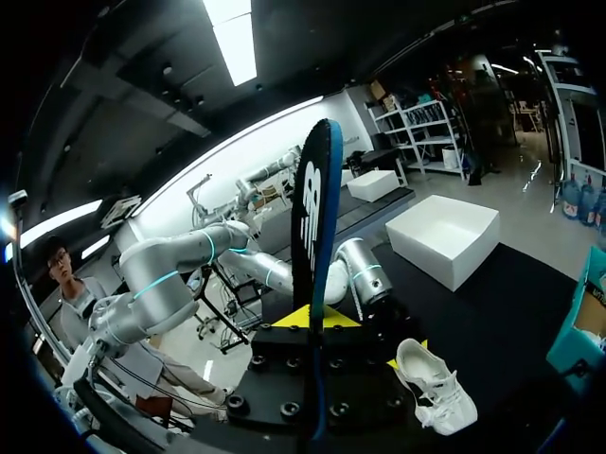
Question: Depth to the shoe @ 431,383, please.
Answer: The camera is 26 centimetres from the shoe @ 431,383.

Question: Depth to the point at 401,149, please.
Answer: The camera is 440 centimetres from the point at 401,149.

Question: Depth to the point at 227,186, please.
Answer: The camera is 426 centimetres from the point at 227,186.

